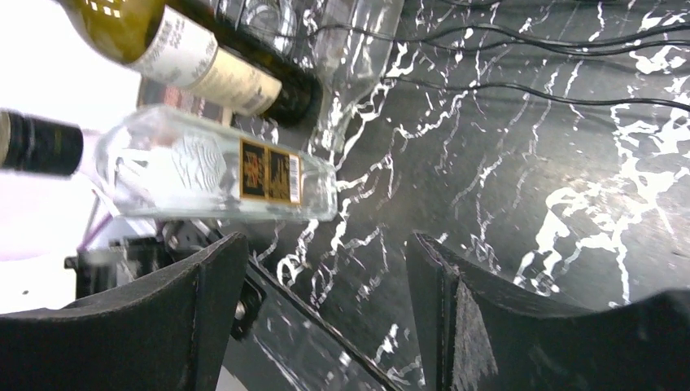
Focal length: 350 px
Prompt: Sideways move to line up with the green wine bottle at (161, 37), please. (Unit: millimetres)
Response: My estimate is 119 mm to the left.

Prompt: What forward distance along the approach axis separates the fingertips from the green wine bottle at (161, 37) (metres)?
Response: Approximately 0.162 m.

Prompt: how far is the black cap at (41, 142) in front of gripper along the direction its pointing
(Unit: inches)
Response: 1.8 in.

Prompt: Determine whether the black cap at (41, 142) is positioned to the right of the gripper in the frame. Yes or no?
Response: No.

